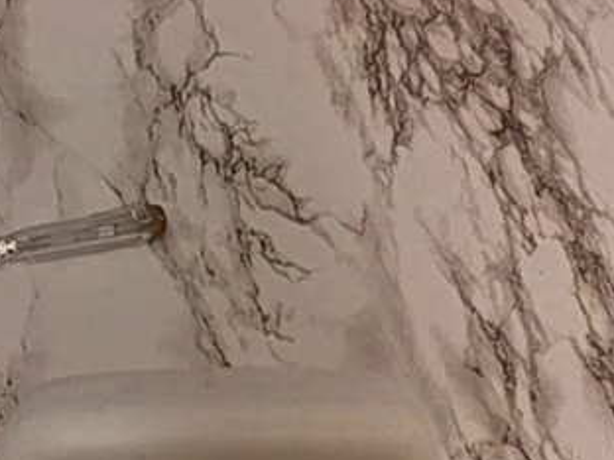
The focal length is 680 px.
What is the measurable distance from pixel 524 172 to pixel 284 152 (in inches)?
5.92

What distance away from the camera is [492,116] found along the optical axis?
38.6 centimetres

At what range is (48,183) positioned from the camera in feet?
0.843

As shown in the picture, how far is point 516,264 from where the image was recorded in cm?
34.3

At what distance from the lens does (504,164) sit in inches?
14.68

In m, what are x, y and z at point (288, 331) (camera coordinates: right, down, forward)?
(-0.007, 0.041, 0.273)

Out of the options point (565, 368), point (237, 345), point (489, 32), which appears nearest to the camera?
point (237, 345)

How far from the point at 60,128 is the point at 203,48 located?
87 millimetres

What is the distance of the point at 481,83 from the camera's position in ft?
1.298

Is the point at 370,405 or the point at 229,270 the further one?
the point at 229,270

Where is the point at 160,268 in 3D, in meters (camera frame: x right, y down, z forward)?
(-0.057, 0.015, 0.262)

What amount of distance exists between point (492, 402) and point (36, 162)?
8.93 inches

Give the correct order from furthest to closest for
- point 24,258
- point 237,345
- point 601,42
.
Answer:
point 601,42, point 237,345, point 24,258

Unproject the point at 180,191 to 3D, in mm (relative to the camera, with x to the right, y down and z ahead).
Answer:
(-53, -16, 280)

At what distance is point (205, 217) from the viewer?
28.0 cm

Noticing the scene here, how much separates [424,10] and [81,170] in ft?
0.799

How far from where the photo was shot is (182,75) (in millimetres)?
307

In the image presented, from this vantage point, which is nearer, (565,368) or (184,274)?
(184,274)

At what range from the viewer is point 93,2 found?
0.306 meters

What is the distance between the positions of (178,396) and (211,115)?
0.246 m

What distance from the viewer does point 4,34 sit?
10.96 inches

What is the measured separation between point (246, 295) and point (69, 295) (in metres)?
0.071

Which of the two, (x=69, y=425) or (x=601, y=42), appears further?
(x=601, y=42)
